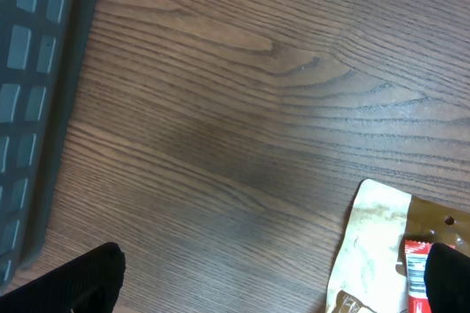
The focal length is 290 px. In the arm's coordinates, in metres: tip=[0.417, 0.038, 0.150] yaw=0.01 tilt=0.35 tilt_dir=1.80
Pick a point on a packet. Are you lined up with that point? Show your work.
Packet: at (393, 217)
Spot straight below the gripper: (284, 177)
Offset right in the picture: about 0.094 m
Offset up in the picture: about -0.032 m
Picture right, in the arm's axes = (cos(yaw), sin(yaw)) = (cos(0.01), sin(0.01)) = (1.000, 0.010)
Picture up, in the arm's axes = (-sin(yaw), cos(yaw)) = (-0.010, 1.000)
Move = offset right * picture right + offset up * picture up = 0.094 * (1.000, 0.010) + (-0.032) * (-0.010, 1.000) = (0.094, -0.031) m
Target = tip + move = (0.417, 0.038) + (0.094, -0.031) = (0.511, 0.007) m
Distance to move = sqrt(0.094^2 + (-0.031)^2) = 0.099 m
Lined up (within 0.02 m)? 0.099 >= 0.02, so no
